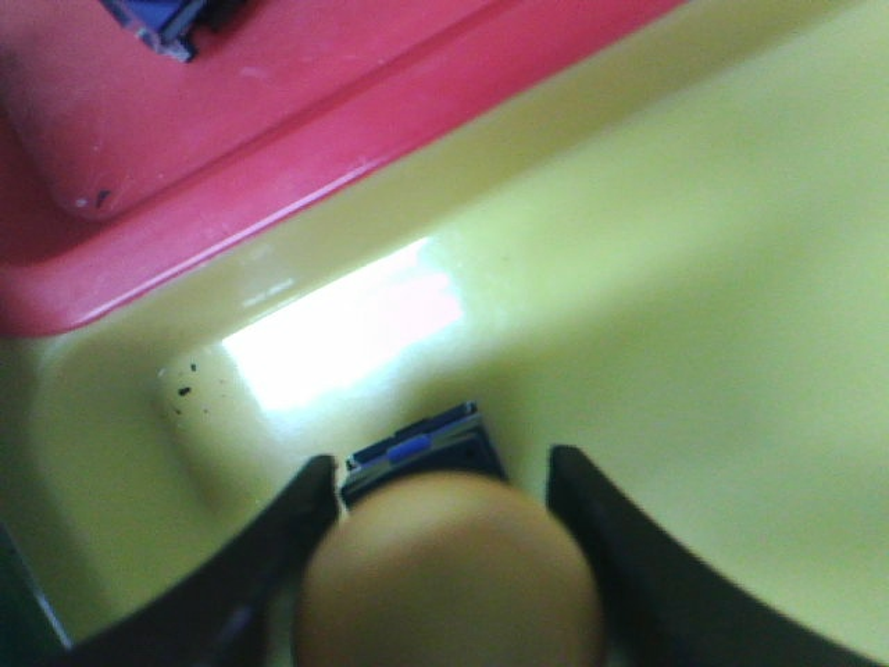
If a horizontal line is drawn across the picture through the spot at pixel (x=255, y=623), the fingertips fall above it.
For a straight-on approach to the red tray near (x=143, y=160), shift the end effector 7.2 centimeters to the left and 4.9 centimeters up.
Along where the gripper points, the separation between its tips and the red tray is 6.3 centimeters.
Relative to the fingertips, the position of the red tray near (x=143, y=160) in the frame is higher.
